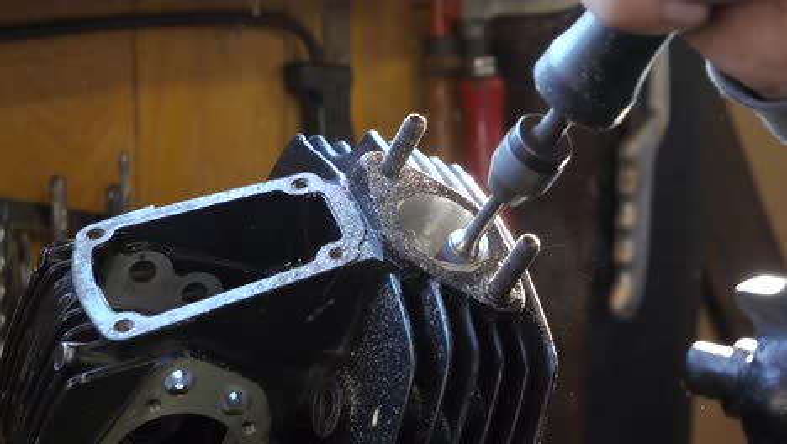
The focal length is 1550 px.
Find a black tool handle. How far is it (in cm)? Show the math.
Position in the image: (596, 71)
Opposite edges: (542, 96), (668, 37)
Apparent size = sqrt((668 - 542)^2 + (96 - 37)^2) = 139 px
True size ≈ 4.6 cm
Depth = focal length * true size / apparent size = 1550 * 4.6 / 139 = 51.3 cm
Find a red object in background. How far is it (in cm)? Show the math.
Position in the image: (483, 120)
Opposite edges: (480, 184), (486, 74)
Apparent size = sqrt((486 - 480)^2 + (184 - 74)^2) = 110 px
True size ≈ 8.1 cm
Depth = focal length * true size / apparent size = 1550 * 8.1 / 110 = 114.1 cm
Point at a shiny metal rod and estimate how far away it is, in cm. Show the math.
Position in the image: (476, 229)
Opposite edges: (458, 253), (498, 200)
Apparent size = sqrt((498 - 458)^2 + (253 - 200)^2) = 66 px
True size ≈ 2.5 cm
Depth = focal length * true size / apparent size = 1550 * 2.5 / 66 = 58.7 cm
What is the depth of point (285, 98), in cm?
110.6
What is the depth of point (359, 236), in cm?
58.5
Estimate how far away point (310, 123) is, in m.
1.084
